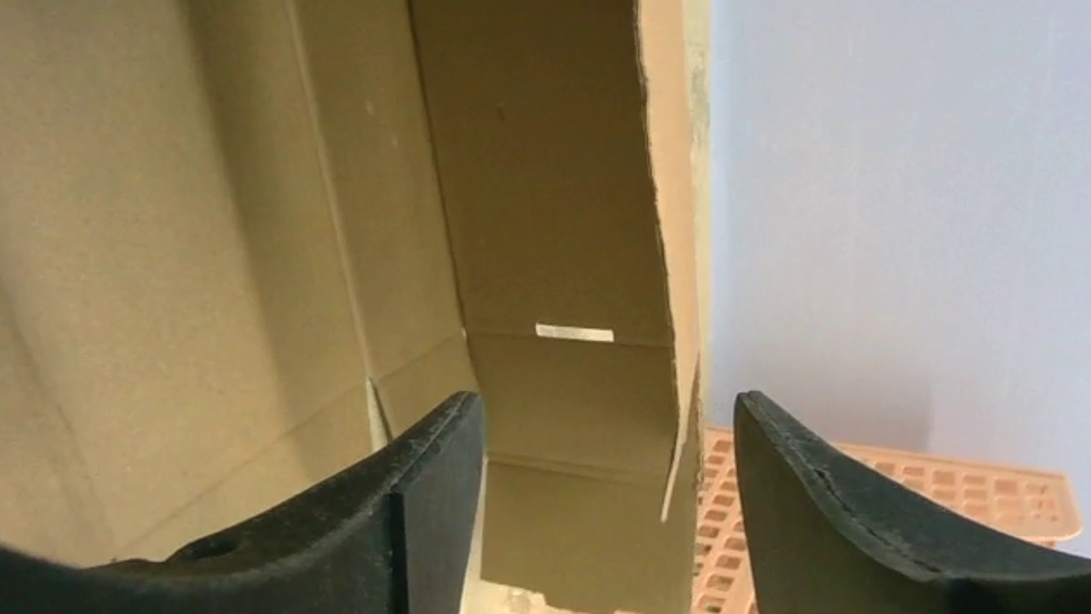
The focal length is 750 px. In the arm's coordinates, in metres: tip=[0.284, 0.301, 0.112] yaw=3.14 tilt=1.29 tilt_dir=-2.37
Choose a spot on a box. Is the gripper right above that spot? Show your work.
Box: pixel (180, 296)
Going straight down, the gripper lands at: (222, 363)
Offset right in the picture ≈ -0.010 m
Offset up in the picture ≈ 0.018 m
Picture right, in the arm's axes = (cos(yaw), sin(yaw)) = (cos(3.14), sin(3.14)) = (-1.000, 0.002)
Picture up, in the arm's axes = (-sin(yaw), cos(yaw)) = (-0.002, -1.000)
Move = offset right × picture right + offset up × picture up = -0.010 × (-1.000, 0.002) + 0.018 × (-0.002, -1.000) = (0.010, -0.018) m
New position = tip + move = (0.284, 0.301) + (0.010, -0.018) = (0.294, 0.283) m
Distance to move = √(0.010² + (-0.018)²) = 0.021 m
Lined up (within 0.02 m)? 0.021 ≥ 0.02, so no
